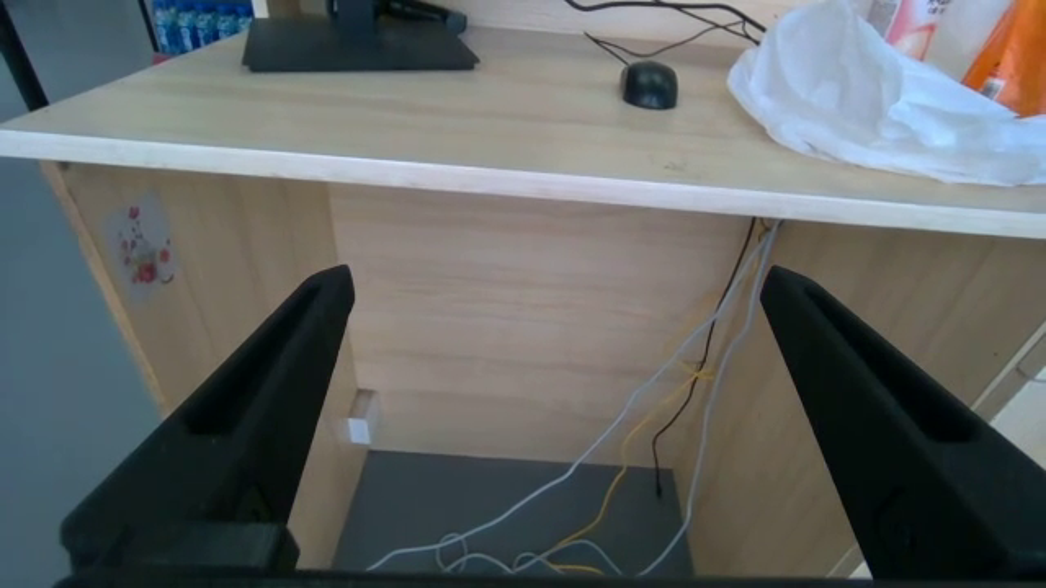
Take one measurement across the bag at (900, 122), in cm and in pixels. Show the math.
Real size ≈ 23.0 cm
Edge pixels: (764, 42), (1006, 185)
Size in the image = √((1006 - 764)² + (185 - 42)²) = 281 px
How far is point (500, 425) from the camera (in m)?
1.271
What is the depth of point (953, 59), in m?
0.500
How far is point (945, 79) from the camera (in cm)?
34.0
